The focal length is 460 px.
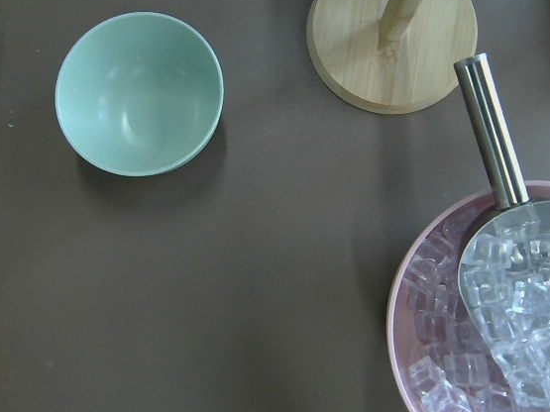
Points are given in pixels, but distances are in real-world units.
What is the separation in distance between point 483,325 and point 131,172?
0.274 metres

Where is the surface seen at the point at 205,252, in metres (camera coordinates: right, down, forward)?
(-0.061, 0.041, 0.404)

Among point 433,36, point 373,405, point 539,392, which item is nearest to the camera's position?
point 539,392

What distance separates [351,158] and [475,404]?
0.702ft

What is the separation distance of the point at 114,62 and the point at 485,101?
0.970 ft

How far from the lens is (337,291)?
397mm

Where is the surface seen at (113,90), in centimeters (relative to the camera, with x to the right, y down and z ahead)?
(-14.3, -10.2, 40.3)

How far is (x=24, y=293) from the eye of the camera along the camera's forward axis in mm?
402

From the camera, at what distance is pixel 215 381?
15.40 inches

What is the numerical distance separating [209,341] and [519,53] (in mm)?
378

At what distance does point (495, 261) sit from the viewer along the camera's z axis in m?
0.309

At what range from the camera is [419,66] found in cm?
40.7

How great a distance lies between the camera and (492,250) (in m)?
0.308

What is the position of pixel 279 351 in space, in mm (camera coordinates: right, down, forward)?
(4, 124, 393)

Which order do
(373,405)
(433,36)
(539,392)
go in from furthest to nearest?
(433,36)
(373,405)
(539,392)

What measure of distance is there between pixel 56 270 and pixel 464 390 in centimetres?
34.6

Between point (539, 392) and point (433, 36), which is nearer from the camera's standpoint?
point (539, 392)

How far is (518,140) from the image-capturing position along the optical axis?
0.410m

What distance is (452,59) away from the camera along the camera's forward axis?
0.409 m

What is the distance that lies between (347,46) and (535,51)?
17.2cm

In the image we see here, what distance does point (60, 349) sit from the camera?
15.60 inches

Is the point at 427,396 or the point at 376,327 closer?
the point at 427,396
